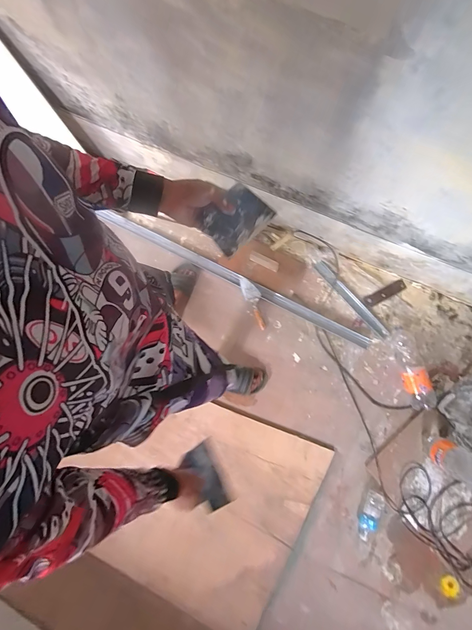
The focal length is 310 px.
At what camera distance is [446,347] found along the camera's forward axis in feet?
4.254

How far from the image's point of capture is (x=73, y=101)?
3.593ft

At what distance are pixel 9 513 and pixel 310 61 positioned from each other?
739 mm

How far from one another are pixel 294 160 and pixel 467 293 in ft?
3.119

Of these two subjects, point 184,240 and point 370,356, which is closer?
point 370,356

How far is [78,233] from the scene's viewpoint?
0.291 m

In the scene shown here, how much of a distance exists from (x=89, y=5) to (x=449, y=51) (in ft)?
2.429

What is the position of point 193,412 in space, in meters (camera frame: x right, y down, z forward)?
(-0.172, 0.405, 1.380)

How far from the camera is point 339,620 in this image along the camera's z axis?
121.4 cm

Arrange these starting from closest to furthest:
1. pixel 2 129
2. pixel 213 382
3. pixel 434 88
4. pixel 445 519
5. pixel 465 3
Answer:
pixel 2 129, pixel 465 3, pixel 434 88, pixel 213 382, pixel 445 519

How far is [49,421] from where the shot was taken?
229 mm

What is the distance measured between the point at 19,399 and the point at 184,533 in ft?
4.651

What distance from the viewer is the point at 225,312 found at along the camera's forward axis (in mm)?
1382

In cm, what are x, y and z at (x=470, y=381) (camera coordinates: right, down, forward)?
(100.4, 27.8, 125.8)

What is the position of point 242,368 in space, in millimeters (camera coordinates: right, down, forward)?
(34, 219, 1340)

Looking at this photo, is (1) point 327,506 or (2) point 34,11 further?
(1) point 327,506

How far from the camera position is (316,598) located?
1251mm

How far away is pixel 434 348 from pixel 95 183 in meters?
1.417

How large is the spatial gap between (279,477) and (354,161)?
119.6cm

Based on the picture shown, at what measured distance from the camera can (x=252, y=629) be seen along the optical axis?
4.036 feet

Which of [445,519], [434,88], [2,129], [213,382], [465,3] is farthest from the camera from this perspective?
[445,519]

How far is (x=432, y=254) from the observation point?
1.029 m
